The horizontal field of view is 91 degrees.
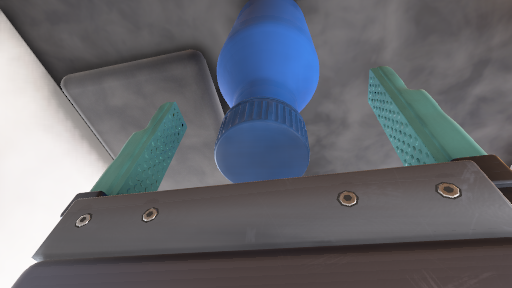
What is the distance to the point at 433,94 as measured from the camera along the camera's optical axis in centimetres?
29.8

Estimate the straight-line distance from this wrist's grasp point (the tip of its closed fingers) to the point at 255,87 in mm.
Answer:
25

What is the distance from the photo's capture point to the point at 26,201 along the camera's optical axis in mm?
268

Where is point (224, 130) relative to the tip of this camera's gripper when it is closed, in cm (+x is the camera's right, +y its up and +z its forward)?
(-2.0, -2.0, -4.7)

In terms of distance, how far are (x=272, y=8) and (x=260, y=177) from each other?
0.13 m

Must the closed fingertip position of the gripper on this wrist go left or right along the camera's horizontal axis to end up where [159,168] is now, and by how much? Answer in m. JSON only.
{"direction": "left", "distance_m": 0.056}

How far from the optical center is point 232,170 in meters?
0.12

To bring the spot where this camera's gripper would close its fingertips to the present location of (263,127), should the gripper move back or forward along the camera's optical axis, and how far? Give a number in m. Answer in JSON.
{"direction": "back", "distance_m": 0.051}

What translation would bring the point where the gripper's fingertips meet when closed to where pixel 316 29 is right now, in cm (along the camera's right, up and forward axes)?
(5.5, 9.3, 11.2)

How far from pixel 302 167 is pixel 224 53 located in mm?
93

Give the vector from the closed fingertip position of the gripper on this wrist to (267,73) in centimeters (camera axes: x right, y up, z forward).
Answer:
(-0.1, 1.2, -1.5)

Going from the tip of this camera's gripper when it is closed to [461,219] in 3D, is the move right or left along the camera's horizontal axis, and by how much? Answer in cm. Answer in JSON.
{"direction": "right", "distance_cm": 3.2}

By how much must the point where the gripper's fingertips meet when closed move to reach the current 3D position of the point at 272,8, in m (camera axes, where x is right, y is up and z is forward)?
(0.004, 0.072, 0.033)

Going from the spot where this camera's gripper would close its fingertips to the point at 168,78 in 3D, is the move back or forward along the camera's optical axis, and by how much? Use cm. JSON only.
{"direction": "forward", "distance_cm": 12.4}

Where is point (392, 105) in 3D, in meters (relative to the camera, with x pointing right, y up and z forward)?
(0.058, 0.016, 0.108)

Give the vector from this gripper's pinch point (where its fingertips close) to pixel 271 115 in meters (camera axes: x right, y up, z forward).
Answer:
(-0.001, -0.014, -0.050)

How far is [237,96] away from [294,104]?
0.099 feet

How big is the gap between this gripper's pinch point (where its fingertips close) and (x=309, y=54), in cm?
4.0

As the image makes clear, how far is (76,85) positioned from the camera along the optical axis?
0.29 meters

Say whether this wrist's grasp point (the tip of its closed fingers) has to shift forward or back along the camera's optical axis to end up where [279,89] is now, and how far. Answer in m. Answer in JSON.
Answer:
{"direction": "back", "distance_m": 0.023}
